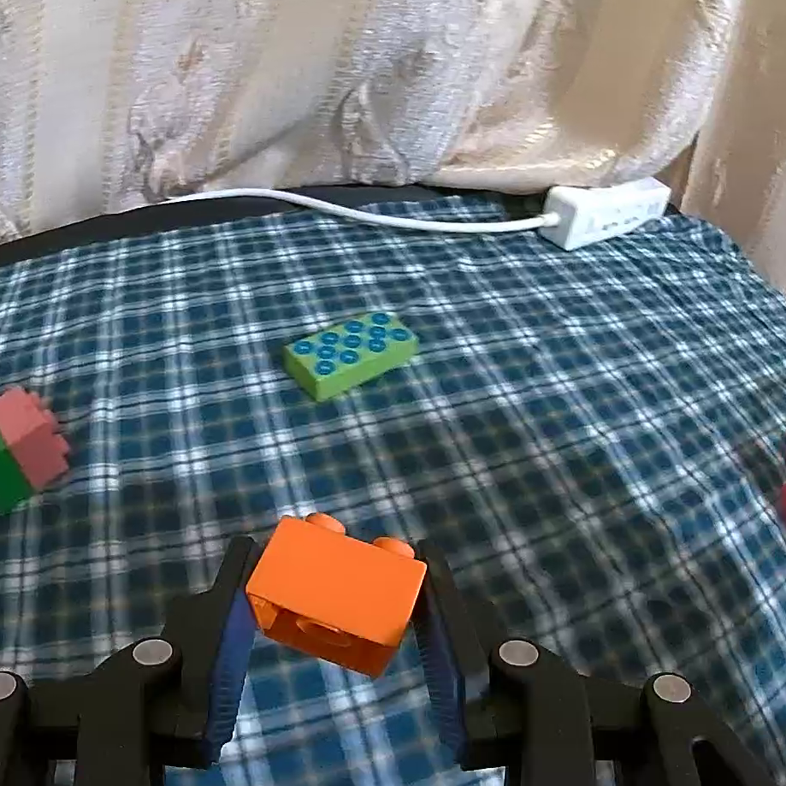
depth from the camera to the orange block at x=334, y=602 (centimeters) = 9.6
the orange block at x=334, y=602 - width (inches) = 1.3
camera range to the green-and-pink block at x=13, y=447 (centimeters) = 18.2
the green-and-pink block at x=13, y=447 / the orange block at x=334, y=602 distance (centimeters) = 15.5
